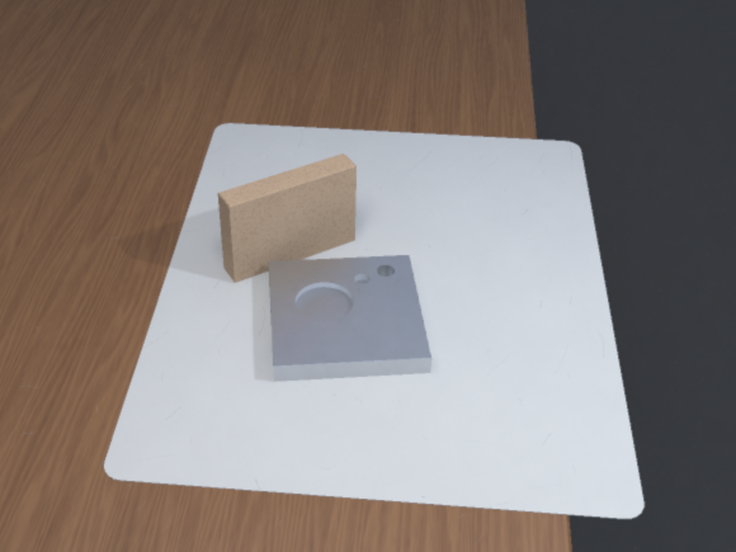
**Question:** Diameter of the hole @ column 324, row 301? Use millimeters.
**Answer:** 46

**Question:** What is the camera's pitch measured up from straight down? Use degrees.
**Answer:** 49

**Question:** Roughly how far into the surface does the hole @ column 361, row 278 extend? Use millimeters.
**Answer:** 6

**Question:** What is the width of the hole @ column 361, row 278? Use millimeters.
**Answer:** 13

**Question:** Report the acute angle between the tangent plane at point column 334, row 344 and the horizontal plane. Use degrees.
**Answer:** 0

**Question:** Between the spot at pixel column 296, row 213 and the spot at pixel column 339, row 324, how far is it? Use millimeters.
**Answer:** 106

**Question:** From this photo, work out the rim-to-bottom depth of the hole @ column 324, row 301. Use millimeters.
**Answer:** 5

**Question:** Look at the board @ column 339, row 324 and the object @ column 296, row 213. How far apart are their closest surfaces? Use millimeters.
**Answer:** 5

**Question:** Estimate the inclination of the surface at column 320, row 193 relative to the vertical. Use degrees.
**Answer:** 0

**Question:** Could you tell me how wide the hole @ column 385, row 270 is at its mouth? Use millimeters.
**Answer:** 15

